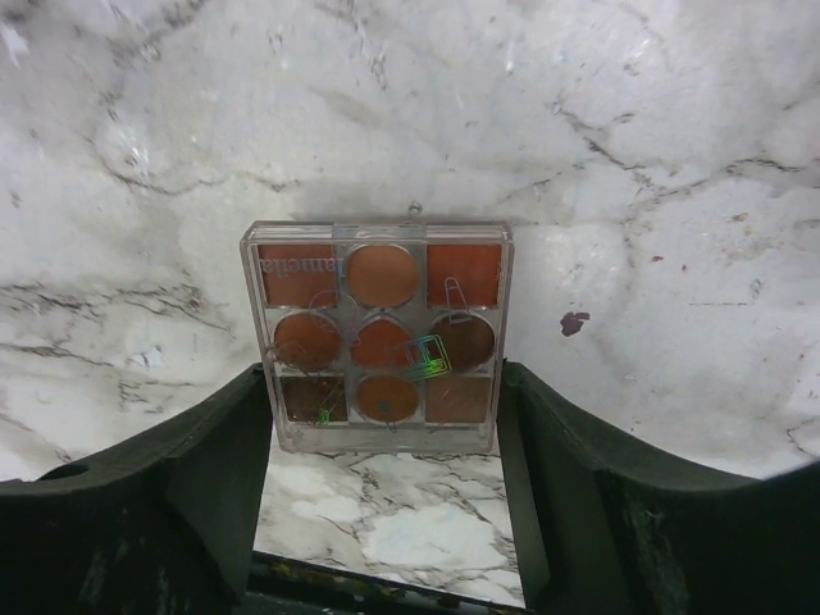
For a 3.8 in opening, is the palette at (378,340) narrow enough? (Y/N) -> Y.
